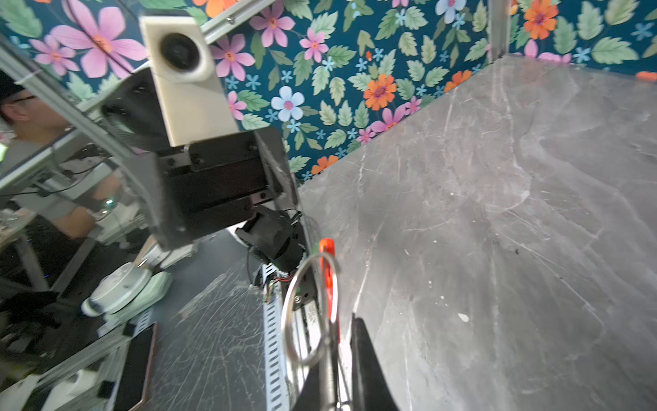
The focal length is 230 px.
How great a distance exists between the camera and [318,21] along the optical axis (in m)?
0.553

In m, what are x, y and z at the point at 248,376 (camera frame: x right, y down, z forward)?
(-0.161, 0.280, 0.388)

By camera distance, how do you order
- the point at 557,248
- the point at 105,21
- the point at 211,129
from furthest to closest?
the point at 105,21 → the point at 557,248 → the point at 211,129

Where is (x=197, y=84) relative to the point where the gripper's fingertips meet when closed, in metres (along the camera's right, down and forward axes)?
(-0.104, -0.127, 0.071)

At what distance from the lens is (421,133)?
60.3 centimetres

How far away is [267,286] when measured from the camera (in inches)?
18.91

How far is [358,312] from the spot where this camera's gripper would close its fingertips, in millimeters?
318

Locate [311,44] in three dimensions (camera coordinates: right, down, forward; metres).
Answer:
(-0.083, -0.360, 0.575)

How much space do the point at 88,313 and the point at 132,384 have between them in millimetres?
224

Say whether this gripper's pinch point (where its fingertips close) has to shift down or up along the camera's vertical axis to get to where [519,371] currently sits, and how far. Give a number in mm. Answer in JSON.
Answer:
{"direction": "down", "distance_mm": 138}

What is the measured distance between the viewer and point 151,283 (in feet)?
1.967

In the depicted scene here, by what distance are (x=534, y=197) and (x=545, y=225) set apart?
5.3 cm

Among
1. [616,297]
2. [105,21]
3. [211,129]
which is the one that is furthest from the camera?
[105,21]

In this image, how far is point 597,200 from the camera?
34.1cm

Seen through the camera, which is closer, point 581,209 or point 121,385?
point 581,209

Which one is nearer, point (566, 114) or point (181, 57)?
point (181, 57)

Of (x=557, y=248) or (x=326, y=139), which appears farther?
(x=326, y=139)

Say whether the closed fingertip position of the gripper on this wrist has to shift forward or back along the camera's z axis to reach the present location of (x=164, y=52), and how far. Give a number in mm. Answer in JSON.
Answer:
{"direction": "forward", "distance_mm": 51}

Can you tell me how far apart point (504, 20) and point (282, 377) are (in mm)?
963

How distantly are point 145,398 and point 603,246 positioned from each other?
2.601 ft

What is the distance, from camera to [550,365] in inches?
10.21

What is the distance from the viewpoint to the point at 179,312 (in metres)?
0.549

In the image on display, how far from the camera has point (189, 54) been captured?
152 millimetres

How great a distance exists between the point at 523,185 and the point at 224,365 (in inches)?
24.00

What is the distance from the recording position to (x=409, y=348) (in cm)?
32.4

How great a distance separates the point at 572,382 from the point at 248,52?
0.754 meters

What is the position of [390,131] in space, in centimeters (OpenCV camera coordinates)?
(13.5, -18.2, 66.8)
